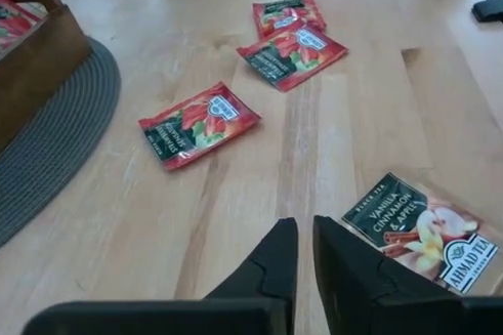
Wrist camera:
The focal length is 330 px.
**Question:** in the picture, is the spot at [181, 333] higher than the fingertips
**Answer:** no

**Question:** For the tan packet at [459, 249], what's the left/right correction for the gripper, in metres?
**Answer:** 0.081 metres to the right

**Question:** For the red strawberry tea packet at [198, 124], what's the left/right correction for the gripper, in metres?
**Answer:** 0.063 metres to the left

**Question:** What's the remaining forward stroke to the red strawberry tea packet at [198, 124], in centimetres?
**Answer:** 14.2 centimetres

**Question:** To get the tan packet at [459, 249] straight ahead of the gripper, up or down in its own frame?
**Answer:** down

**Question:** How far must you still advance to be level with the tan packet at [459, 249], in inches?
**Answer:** 1.5 inches

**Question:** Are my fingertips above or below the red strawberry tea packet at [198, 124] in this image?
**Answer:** below

